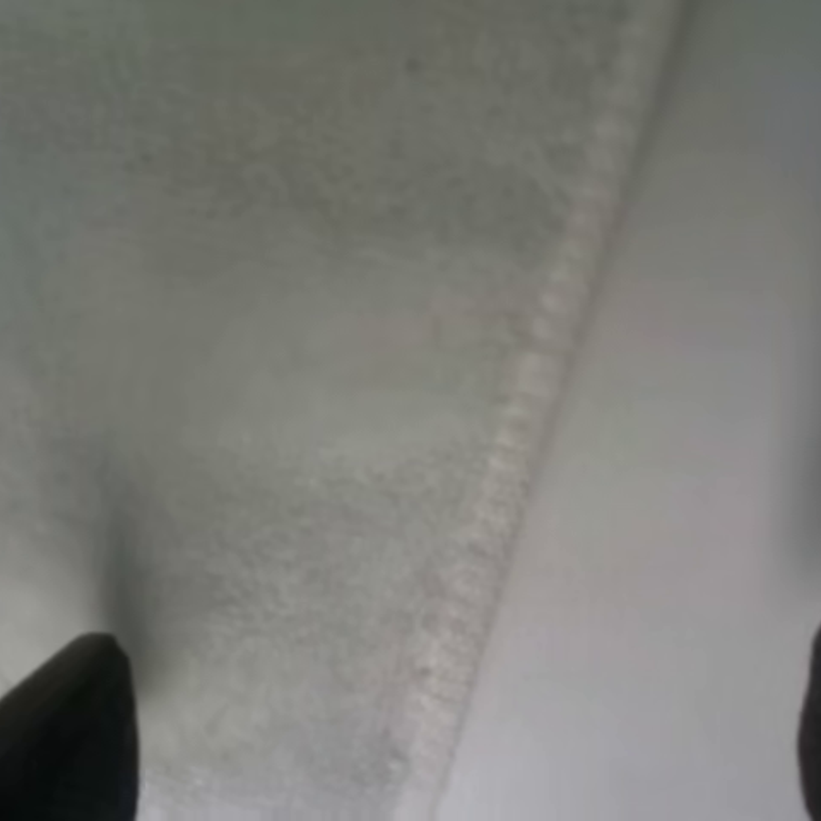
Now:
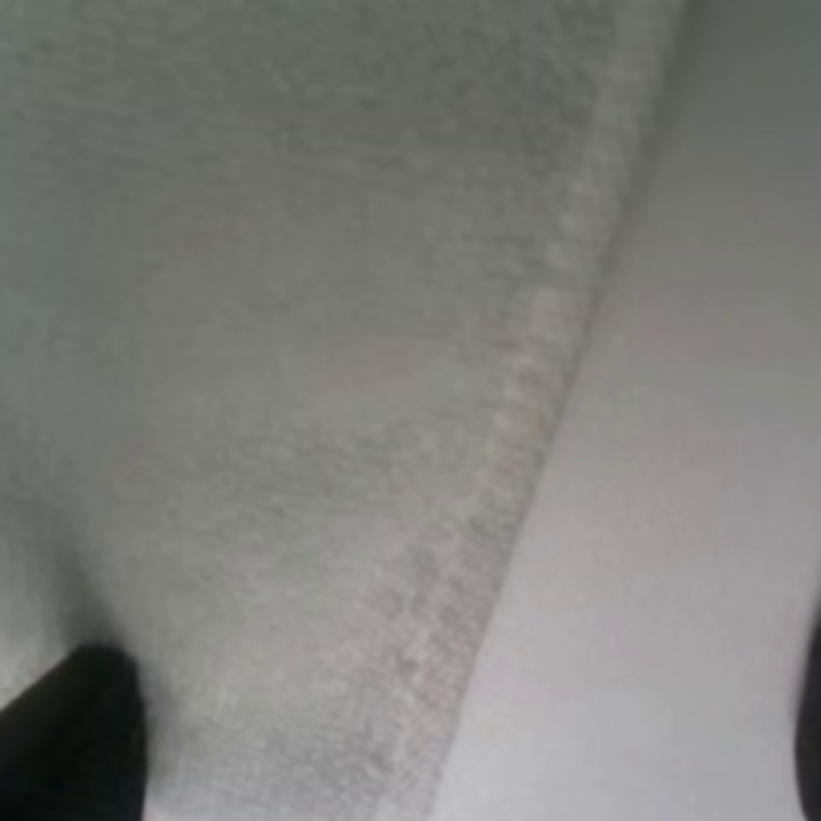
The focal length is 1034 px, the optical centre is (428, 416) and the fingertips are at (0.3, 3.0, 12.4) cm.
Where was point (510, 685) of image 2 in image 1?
[513, 683]
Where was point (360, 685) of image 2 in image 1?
[377, 696]
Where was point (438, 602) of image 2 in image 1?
[446, 616]
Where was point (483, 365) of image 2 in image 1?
[479, 415]
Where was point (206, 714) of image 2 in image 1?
[239, 736]
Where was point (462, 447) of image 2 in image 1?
[462, 484]
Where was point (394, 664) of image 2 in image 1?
[408, 673]
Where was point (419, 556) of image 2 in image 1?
[426, 579]
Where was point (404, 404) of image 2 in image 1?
[412, 446]
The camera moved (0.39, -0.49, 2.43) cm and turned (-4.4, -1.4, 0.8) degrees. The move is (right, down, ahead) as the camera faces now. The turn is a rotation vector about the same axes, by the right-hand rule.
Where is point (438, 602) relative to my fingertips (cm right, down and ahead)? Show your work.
Same point in image 1: (446, 616)
Lens distortion: small
Corrected for the turn = (446, 616) rotated by (4.4, 1.4, -0.8) degrees = (473, 534)
Disparity in y = 534 - 602 = -68 px
Pixels from centre = 534 - 416 = 118 px
Depth = (focal length × move down - pixels from centre × move ahead) / disparity = (1034 × (-0.49) - 118 × 2.43) / (-68) = (-506.66 - 286.74) / (-68) = -793.4 / (-68) = 11.7 cm
Right of the camera = (x - centre x) × depth / focal length = (438 - 428) × 11.7 / 1034 = 0.1 cm
Down from the camera = (y - centre y) × depth / focal length = (602 - 416) × 11.7 / 1034 = 2.1 cm
From the fingertips = (right, down, depth) - fingertips = (0.1, 2.1, 11.7) - (0.3, 3.0, 12.4) = (-0.2, -0.9, -0.7) cm
Would closing now pinch that exact spot? maybe
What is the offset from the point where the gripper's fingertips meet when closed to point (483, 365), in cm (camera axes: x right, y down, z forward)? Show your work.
Same point in image 1: (479, 415)
Lens distortion: small
Corrected for the turn = (479, 415) rotated by (4.4, 1.4, -0.8) degrees = (504, 334)
Disparity in y = 334 - 365 = -31 px
Pixels from centre = 334 - 416 = -82 px
Depth = (focal length × move down - pixels from centre × move ahead) / disparity = (1034 × (-0.49) - (-82) × 2.43) / (-31) = (-506.66 - (-199.26)) / (-31) = -307.4 / (-31) = 9.9 cm
Right of the camera = (x - centre x) × depth / focal length = (483 - 428) × 9.9 / 1034 = 0.5 cm
Down from the camera = (y - centre y) × depth / focal length = (365 - 416) × 9.9 / 1034 = -0.5 cm
From the fingertips = (right, down, depth) - fingertips = (0.5, -0.5, 9.9) - (0.3, 3.0, 12.4) = (0.2, -3.5, -2.5) cm
Would closing now pinch that exact spot? no
